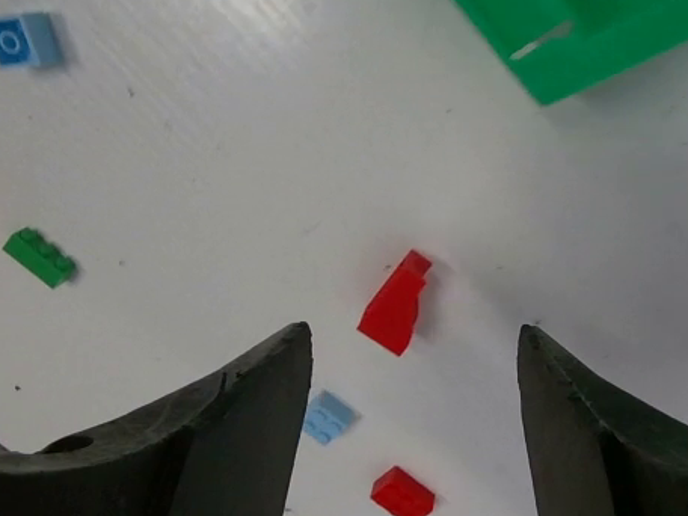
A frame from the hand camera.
In the gripper's forward direction, the gap from the tips to the red wedge brick at (396, 305) measures 1.6 in.
The side-to-side move that centers the gripper on the red wedge brick at (396, 305) is 0.3 in left.
